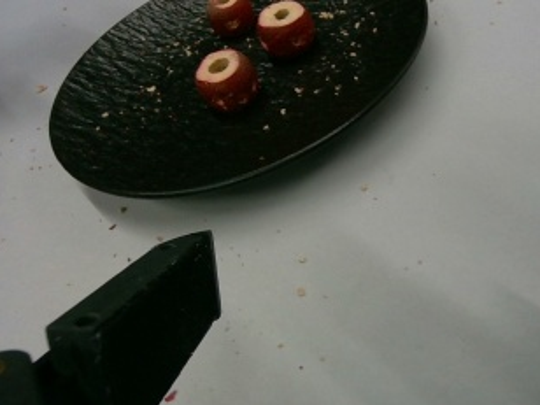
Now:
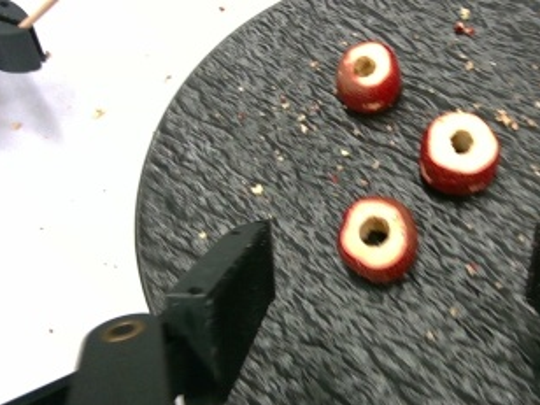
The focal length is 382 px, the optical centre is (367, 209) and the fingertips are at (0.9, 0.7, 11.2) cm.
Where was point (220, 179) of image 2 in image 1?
[122, 87]
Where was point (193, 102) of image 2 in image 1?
[106, 48]
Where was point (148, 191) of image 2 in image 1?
[64, 95]
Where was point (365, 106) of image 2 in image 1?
[227, 26]
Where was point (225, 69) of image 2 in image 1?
[132, 29]
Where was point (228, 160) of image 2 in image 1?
[131, 78]
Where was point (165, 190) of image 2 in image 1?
[78, 95]
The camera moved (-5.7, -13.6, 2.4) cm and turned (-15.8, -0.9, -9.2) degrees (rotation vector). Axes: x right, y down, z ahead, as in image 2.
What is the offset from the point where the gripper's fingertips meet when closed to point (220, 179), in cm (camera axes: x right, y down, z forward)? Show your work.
Same point in image 1: (122, 87)
Lens distortion: small
Corrected for the turn = (122, 87) rotated by (15.8, 0.9, 9.2) degrees = (128, -87)
Shift in y = -87 - 179 = -266 px
Pixels from centre = -87 - 209 = -296 px
Depth = (focal length * move down - pixels from centre * move ahead) / shift = (382 * (-13.6) - (-296) * 2.4) / (-266) = (-5195.2 - (-710.4)) / (-266) = -4484.8 / (-266) = 16.9 cm
Right of the camera = (x - centre x) * depth / focal length = (220 - 367) * 16.9 / 382 = -6.5 cm
Down from the camera = (y - centre y) * depth / focal length = (179 - 209) * 16.9 / 382 = -1.3 cm
Offset = (right, down, depth) - fingertips = (-6.5, -1.3, 16.9) - (0.9, 0.7, 11.2) = (-7.4, -2.0, 5.7) cm
Between the fingers? no
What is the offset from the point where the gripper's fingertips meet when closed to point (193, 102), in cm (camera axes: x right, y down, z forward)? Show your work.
Same point in image 1: (106, 48)
Lens distortion: small
Corrected for the turn = (106, 48) rotated by (15.8, 0.9, 9.2) degrees = (108, -144)
Shift in y = -144 - 102 = -246 px
Pixels from centre = -144 - 209 = -353 px
Depth = (focal length * move down - pixels from centre * move ahead) / shift = (382 * (-13.6) - (-353) * 2.4) / (-246) = (-5195.2 - (-847.2)) / (-246) = -4348 / (-246) = 17.7 cm
Right of the camera = (x - centre x) * depth / focal length = (193 - 367) * 17.7 / 382 = -8.1 cm
Down from the camera = (y - centre y) * depth / focal length = (102 - 209) * 17.7 / 382 = -5.0 cm
Offset = (right, down, depth) - fingertips = (-8.1, -5.0, 17.7) - (0.9, 0.7, 11.2) = (-9.0, -5.7, 6.5) cm
Between the fingers? no
